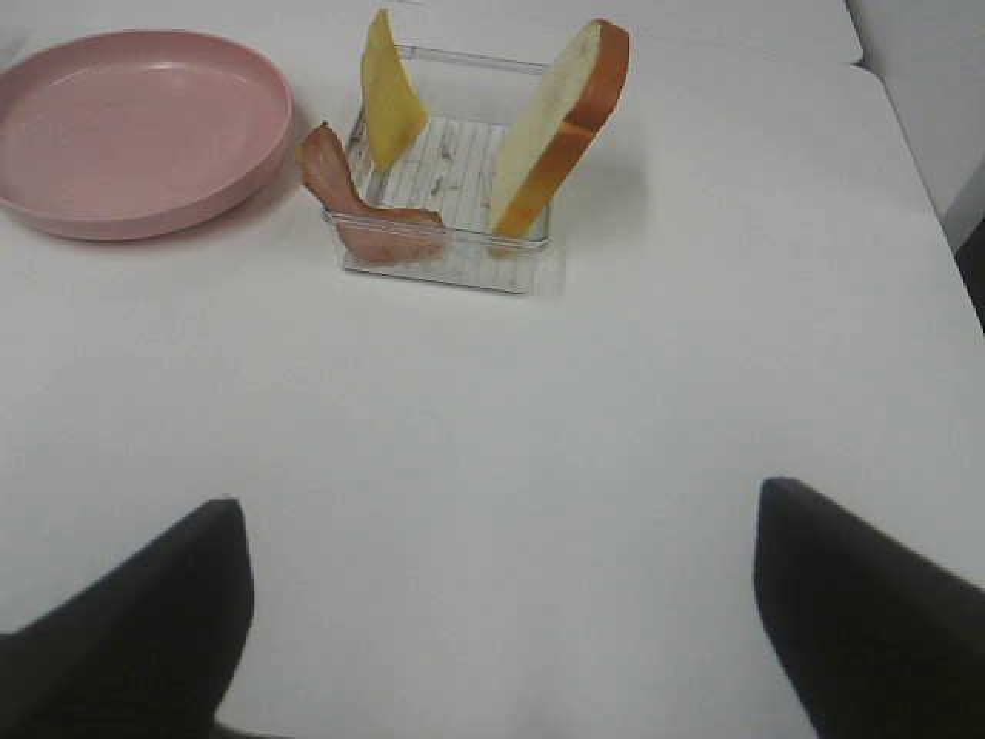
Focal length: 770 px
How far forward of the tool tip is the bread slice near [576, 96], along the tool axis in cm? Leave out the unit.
33.5

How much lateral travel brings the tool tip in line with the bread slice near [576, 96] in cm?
right by 5.2

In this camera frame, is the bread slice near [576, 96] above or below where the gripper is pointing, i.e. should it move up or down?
up

